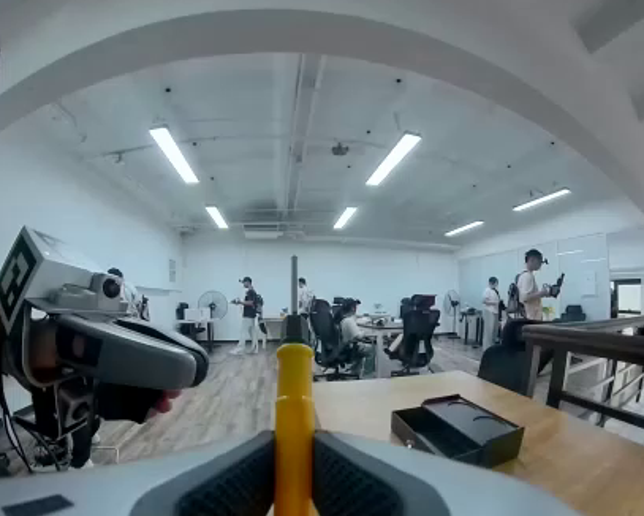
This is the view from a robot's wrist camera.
distance from camera to pixel (432, 326) in feet? A rough figure will do.
9

camera to pixel (230, 166) distance pls
Answer in feet. A rough figure will do.
13

Tell me the distance from the viewpoint to pixel (307, 233). Answer in feet. A rough figure will do.
20

Find the distance between pixel (317, 124) and the camera. Answer in feet. A rough figure will do.
11

From the camera, how far is pixel (326, 230) in feet? A rough figure will do.
20

Pixel (358, 250) or the yellow handle seen at (293, 447), farther from camera?
pixel (358, 250)

